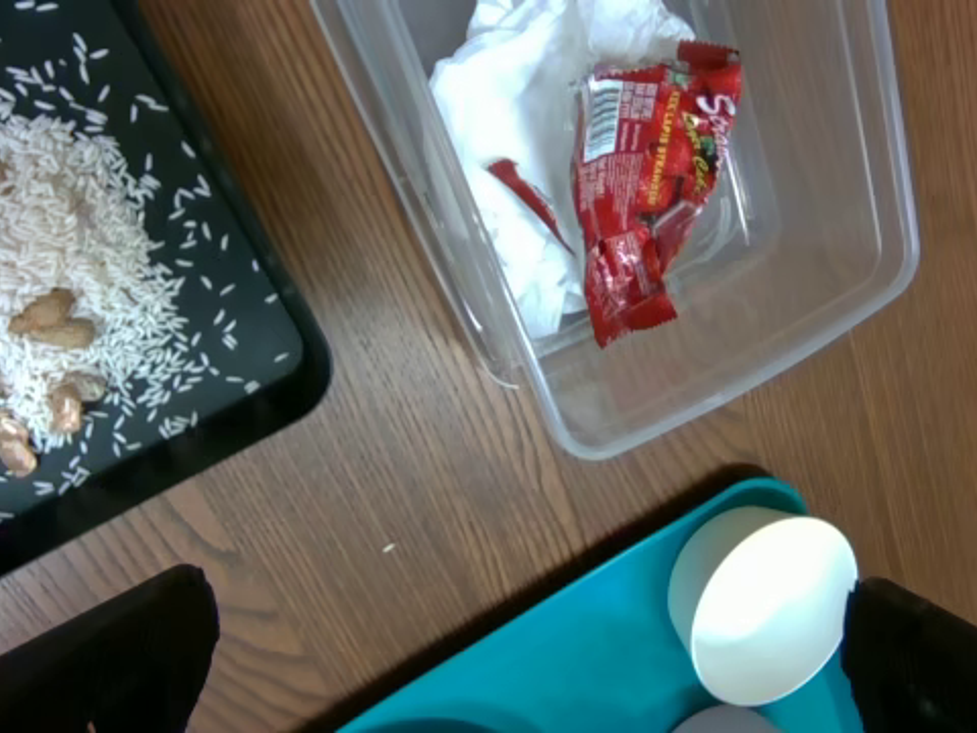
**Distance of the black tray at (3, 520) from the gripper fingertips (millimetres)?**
286 mm

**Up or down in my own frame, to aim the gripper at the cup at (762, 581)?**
down

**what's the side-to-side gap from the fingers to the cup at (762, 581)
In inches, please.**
right by 5.2 in

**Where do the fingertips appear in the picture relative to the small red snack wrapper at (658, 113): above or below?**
below

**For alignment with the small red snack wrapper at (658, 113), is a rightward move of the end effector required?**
yes

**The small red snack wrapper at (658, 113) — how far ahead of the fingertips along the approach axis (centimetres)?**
21.6 cm

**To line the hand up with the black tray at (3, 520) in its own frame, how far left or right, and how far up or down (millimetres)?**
left by 222 mm; down by 105 mm

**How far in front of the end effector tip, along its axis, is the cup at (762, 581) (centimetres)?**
21.7 cm

